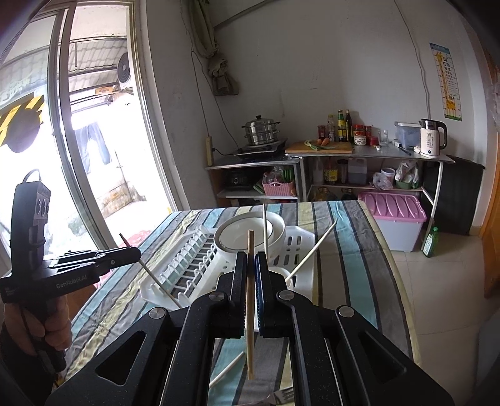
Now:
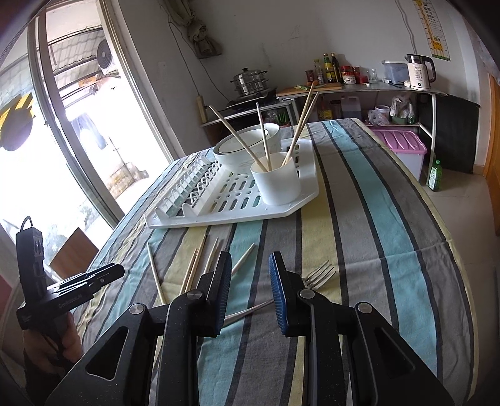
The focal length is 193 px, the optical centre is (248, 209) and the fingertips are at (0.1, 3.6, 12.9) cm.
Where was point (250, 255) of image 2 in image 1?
[239, 362]
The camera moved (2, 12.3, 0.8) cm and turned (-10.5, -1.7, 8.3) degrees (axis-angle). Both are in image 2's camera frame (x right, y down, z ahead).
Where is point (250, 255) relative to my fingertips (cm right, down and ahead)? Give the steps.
Same point in image 1: (239, 362)
Lens distortion: too large to triangulate
Estimated depth ~ 25.3 cm
Right of the camera = (x - centre x) * depth / focal length = (250 - 248) * 25.3 / 193 = 0.3 cm
Down from the camera = (y - centre y) * depth / focal length = (255 - 209) * 25.3 / 193 = 6.0 cm
Offset = (right, down, depth) - fingertips = (0.3, 6.0, 25.3) - (0.1, 3.6, 12.9) = (0.2, 2.4, 12.4) cm
Between the fingers? no
